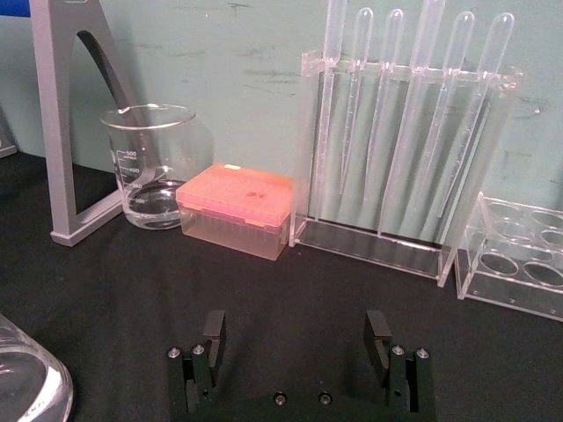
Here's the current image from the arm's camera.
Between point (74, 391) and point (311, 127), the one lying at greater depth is point (311, 127).
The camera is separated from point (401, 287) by 31.7 centimeters.
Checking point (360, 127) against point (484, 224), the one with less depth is point (484, 224).
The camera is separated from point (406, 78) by 29.3 centimeters.
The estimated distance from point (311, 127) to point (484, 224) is 18.1 centimeters.
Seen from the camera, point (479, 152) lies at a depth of 28.6 centimeters.
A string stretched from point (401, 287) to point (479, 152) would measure 13.4 centimeters.
